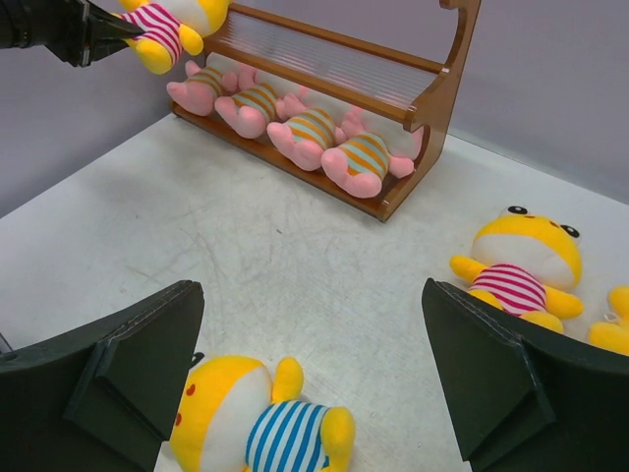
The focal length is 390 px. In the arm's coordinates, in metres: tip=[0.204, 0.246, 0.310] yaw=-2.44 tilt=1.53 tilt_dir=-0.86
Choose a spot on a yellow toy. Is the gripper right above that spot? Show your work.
Yellow toy: pixel (243, 422)
Where the gripper would land: (330, 422)
Gap right in the image ≈ -0.078 m
Gap up in the image ≈ 0.003 m
Image right, in the arm's axes = (cos(yaw), sin(yaw)) = (cos(-2.44), sin(-2.44)) = (-0.764, -0.645)
Image up, in the arm's axes = (-sin(yaw), cos(yaw)) = (0.645, -0.764)
Move = gap right × image right + gap up × image up = -0.078 × (-0.764, -0.645) + 0.003 × (0.645, -0.764) = (0.062, 0.048) m
Target = tip + move = (0.204, 0.246) + (0.062, 0.048) = (0.266, 0.294) m
Distance to move = √(0.062² + 0.048²) = 0.078 m
Lined up (within 0.02 m)? 0.078 ≥ 0.02, so no
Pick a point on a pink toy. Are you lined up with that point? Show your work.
Pink toy: pixel (378, 147)
Where the gripper would land: (330, 422)
Gap right in the image ≈ 0.078 m
Gap up in the image ≈ 0.359 m
Image right, in the arm's axes = (cos(yaw), sin(yaw)) = (cos(-2.44), sin(-2.44)) = (-0.764, -0.645)
Image up, in the arm's axes = (-sin(yaw), cos(yaw)) = (0.645, -0.764)
Move = gap right × image right + gap up × image up = 0.078 × (-0.764, -0.645) + 0.359 × (0.645, -0.764) = (0.172, -0.325) m
Target = tip + move = (0.204, 0.246) + (0.172, -0.325) = (0.376, -0.079) m
Distance to move = √(0.172² + (-0.325)²) = 0.368 m
Lined up (within 0.02 m)? 0.368 ≥ 0.02, so no
